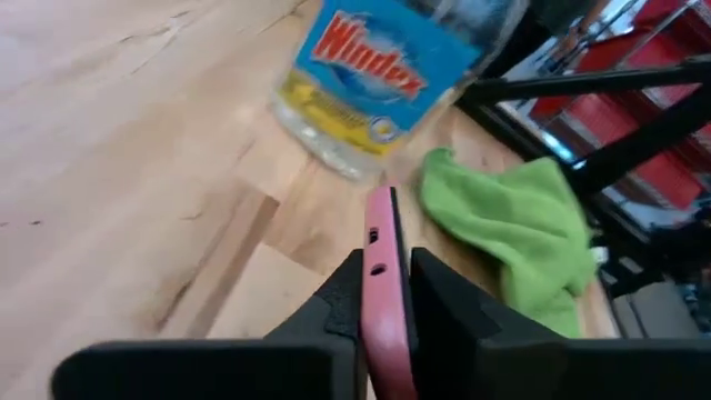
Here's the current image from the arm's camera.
Estimate the distance between the camera and the point at (78, 67). Use mm. Answer: 185
Quick sanity check: the point at (572, 360) more than 20 millimetres out from the camera? Write 1 for yes and 0 for no. Answer: 1
The point at (467, 311) and the point at (110, 255): which one is nearer to the camera? Answer: point at (467, 311)
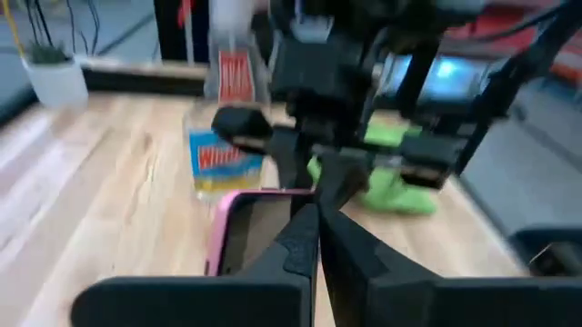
Estimate the distance between the camera and the point at (505, 74). Use mm. Answer: 645
Quick sanity check: the point at (87, 64) more than 1100 millimetres out from the camera? Write 1 for yes and 0 for no. Answer: 0
The point at (94, 209) and the point at (177, 182): which one is nearer to the camera? Answer: point at (94, 209)
